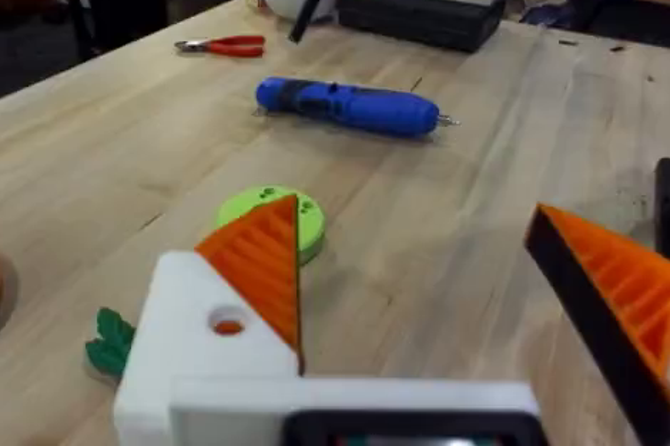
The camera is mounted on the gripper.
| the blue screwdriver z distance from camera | 55.0 cm. |
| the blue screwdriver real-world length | 23.7 cm. |
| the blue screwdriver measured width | 4.3 cm. |
